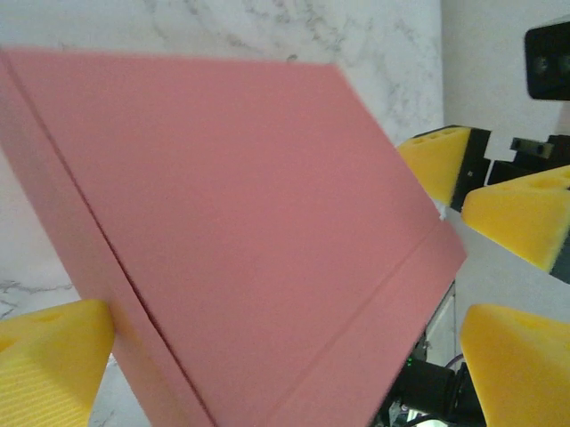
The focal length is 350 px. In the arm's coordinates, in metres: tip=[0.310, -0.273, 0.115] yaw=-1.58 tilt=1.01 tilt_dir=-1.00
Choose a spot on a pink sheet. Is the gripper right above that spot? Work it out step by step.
Pink sheet: at (264, 246)
Spot straight below the gripper: (261, 313)
Offset right in the picture ≈ 0.011 m
Offset up in the picture ≈ 0.017 m
Picture right, in the arm's axes = (cos(yaw), sin(yaw)) = (cos(-1.58), sin(-1.58)) = (-0.009, -1.000)
Picture up, in the arm's axes = (-sin(yaw), cos(yaw)) = (1.000, -0.009)
Move = offset right × picture right + offset up × picture up = 0.011 × (-0.009, -1.000) + 0.017 × (1.000, -0.009) = (0.017, -0.011) m
Goal = tip + move = (0.310, -0.273) + (0.017, -0.011) = (0.327, -0.284) m
Length of the move = √(0.017² + (-0.011)²) = 0.02025 m
Lined up (within 0.02 m)? 0.02025 ≥ 0.02, so no
